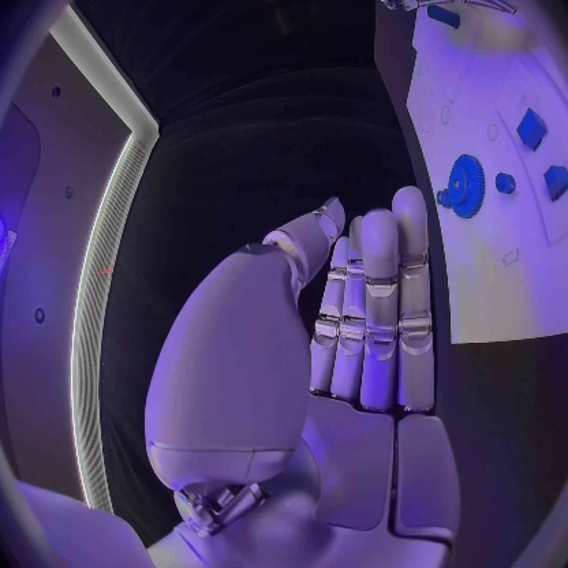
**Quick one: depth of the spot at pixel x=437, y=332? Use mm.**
Depth: 230 mm.

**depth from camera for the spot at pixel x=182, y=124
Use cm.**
About 104.9 cm.

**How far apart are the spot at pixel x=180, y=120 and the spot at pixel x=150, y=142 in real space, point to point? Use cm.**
Estimated: 36.4 cm.

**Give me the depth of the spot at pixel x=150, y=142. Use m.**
Somewhere near 1.172 m.

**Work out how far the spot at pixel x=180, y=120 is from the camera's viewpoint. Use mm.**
Close to 1076 mm.

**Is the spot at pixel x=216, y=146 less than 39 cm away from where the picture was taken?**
No.

